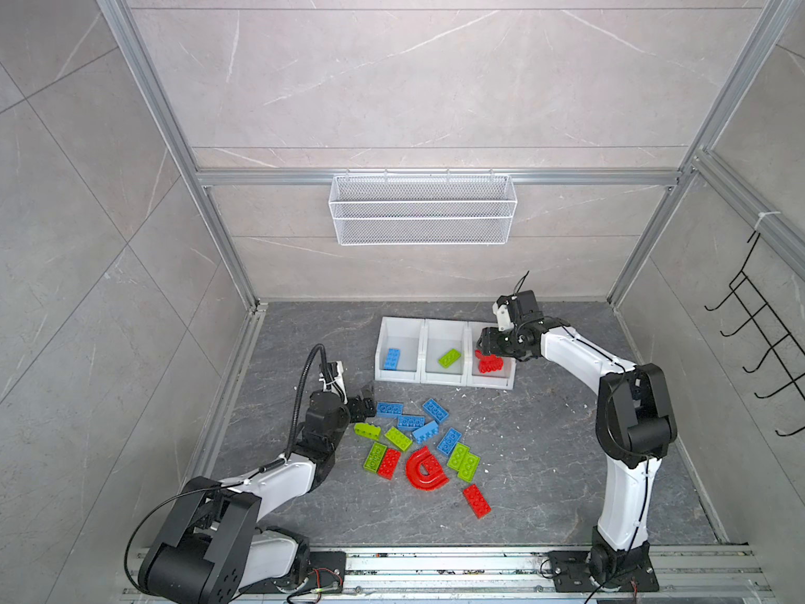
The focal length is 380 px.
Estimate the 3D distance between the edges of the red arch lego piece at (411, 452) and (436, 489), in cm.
9.9
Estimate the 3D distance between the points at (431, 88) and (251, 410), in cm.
86.9
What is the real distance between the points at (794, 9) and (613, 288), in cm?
70.4
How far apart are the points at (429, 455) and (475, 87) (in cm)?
81.6
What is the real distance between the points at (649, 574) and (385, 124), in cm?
108.2
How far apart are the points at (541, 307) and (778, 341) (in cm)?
59.4
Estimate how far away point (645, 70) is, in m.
0.776
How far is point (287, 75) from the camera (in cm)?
77.7
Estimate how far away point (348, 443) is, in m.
0.926
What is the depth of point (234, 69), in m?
0.773
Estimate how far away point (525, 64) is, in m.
0.764
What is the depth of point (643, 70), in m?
0.778
